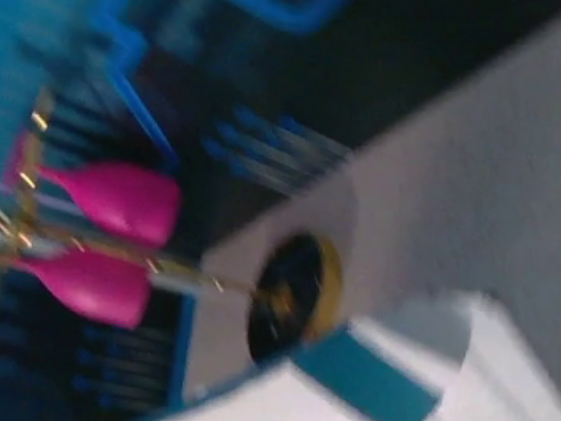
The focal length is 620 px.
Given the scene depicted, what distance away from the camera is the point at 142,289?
67.1cm

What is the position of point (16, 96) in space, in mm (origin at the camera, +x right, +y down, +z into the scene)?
(-265, -114, 638)

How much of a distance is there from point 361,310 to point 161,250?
45.8 centimetres

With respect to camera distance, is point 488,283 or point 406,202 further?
point 406,202

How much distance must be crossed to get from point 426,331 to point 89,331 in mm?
816

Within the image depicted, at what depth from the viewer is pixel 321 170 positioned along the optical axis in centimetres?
70.0

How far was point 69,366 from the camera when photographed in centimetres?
86.6

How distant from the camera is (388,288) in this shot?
547mm

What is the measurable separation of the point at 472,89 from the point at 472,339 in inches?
16.63

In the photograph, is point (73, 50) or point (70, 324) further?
point (70, 324)

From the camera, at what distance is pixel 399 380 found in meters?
0.162

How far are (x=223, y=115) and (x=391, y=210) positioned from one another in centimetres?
19.3

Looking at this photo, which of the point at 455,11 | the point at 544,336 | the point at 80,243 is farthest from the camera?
the point at 80,243

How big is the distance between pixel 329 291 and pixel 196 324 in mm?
357

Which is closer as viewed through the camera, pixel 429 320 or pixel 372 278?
pixel 429 320

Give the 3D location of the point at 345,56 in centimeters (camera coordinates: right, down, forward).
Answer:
(5.5, -13.0, 53.6)

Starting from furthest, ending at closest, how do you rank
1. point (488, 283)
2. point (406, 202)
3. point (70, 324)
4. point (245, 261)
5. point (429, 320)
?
point (70, 324), point (245, 261), point (406, 202), point (488, 283), point (429, 320)

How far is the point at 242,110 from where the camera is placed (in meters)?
0.619

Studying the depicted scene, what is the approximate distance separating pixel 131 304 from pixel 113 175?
0.454 feet

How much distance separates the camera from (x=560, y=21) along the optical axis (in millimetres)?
472

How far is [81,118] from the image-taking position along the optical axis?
0.660 m

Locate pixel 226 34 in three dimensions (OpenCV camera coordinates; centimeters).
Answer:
(-4.5, -14.6, 53.0)

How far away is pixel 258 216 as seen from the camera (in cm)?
81.7
